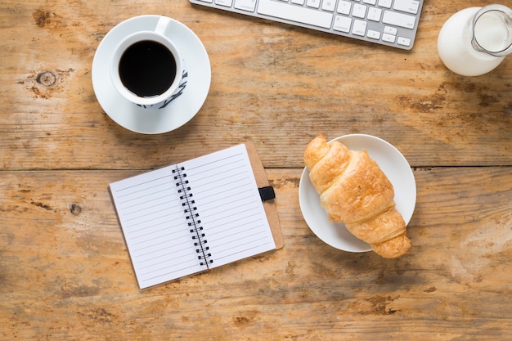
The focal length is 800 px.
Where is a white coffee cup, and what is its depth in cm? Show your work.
Position in the image: (149, 68)
Edge pixels: (146, 30), (151, 108)
Span in pixels = √((151 - 146)² + (108 - 30)²) = 78 px
Physical span ≈ 8.5 cm
Depth = focal length × physical span / span in pixels = 800 × 8.5 / 78 = 87.2 cm
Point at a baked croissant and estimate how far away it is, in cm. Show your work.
Position in the image: (357, 195)
Edge pixels: (312, 140), (404, 253)
Span in pixels = √((404 - 312)² + (253 - 140)²) = 146 px
Physical span ≈ 16.2 cm
Depth = focal length × physical span / span in pixels = 800 × 16.2 / 146 = 88.8 cm
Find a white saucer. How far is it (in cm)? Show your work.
Position in the image: (177, 105)
Edge pixels: (92, 85), (211, 74)
Span in pixels = √((211 - 92)² + (85 - 74)²) = 120 px
Physical span ≈ 13.6 cm
Depth = focal length × physical span / span in pixels = 800 × 13.6 / 120 = 90.7 cm
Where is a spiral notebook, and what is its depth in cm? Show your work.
Position in the image: (197, 214)
Edge pixels: (125, 235), (272, 193)
Span in pixels = √((272 - 125)² + (235 - 193)²) = 153 px
Physical span ≈ 18.4 cm
Depth = focal length × physical span / span in pixels = 800 × 18.4 / 153 = 96.2 cm
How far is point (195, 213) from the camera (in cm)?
96.0
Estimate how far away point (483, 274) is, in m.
0.979
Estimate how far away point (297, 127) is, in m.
0.961
